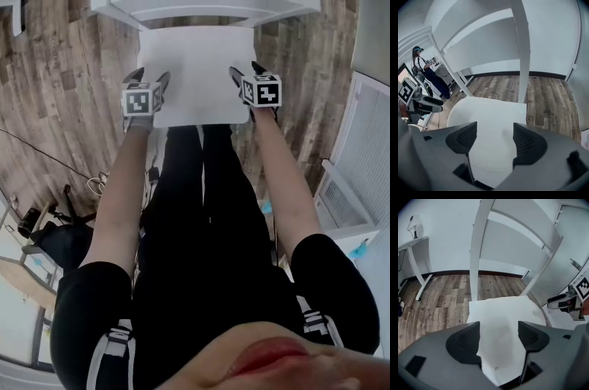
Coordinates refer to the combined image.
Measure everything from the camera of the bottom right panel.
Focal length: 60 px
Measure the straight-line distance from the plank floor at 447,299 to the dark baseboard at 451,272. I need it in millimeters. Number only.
621
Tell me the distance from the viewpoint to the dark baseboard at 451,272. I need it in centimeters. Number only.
97.6
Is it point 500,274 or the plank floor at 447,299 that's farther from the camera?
point 500,274
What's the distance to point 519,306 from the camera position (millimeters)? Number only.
288
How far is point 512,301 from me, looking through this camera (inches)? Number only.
11.9
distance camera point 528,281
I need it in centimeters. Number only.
136.8
